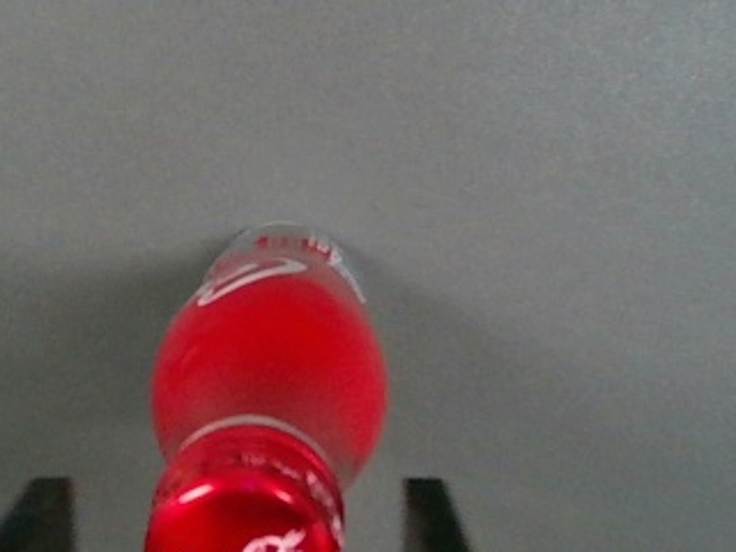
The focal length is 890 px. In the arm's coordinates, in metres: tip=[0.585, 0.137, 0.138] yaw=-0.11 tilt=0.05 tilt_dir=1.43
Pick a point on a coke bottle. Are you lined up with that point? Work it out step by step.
Coke bottle: pixel (267, 422)
Spot straight below the gripper: (226, 516)
Error right in the image ≈ 0.009 m
Error up in the image ≈ 0.022 m
Image right, in the arm's axes = (cos(yaw), sin(yaw)) = (cos(-0.11), sin(-0.11)) = (0.994, -0.110)
Image up, in the arm's axes = (-sin(yaw), cos(yaw)) = (0.110, 0.994)
Move = error right · image right + error up · image up = 0.009 · (0.994, -0.110) + 0.022 · (0.110, 0.994) = (0.011, 0.021) m
Goal = tip + move = (0.585, 0.137) + (0.011, 0.021) = (0.596, 0.158) m
Distance to move = √(0.011² + 0.021²) = 0.024 m
Lined up (within 0.02 m)? 0.024 ≥ 0.02, so no
